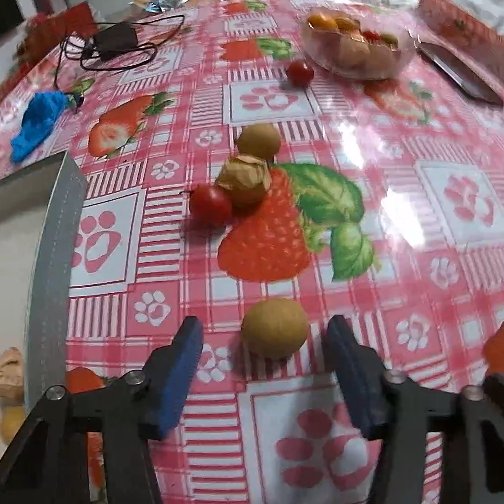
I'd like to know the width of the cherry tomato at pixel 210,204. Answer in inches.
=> Something like 0.9 inches.
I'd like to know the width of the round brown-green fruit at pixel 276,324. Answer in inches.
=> Something like 1.1 inches.
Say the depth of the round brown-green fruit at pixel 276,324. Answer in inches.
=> That's 4.2 inches.
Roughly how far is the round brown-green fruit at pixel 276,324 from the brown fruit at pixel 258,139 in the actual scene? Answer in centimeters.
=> I'd say 10.8 centimeters.
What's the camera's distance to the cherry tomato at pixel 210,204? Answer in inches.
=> That's 5.5 inches.
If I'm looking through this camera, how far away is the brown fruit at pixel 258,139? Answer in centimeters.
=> I'd estimate 15.8 centimeters.
